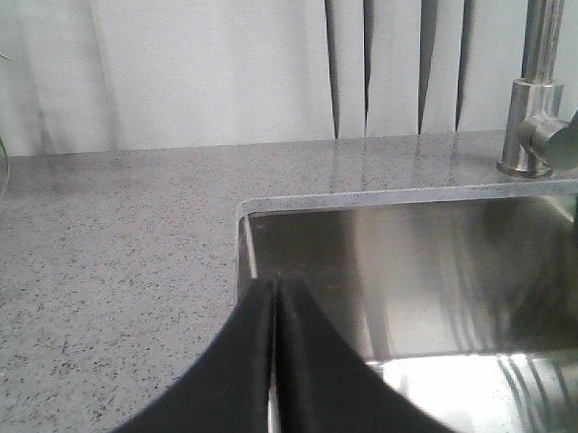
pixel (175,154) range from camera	60 cm
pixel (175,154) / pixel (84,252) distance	24 cm
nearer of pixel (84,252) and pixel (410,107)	pixel (84,252)
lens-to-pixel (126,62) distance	59 cm
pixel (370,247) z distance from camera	50 cm
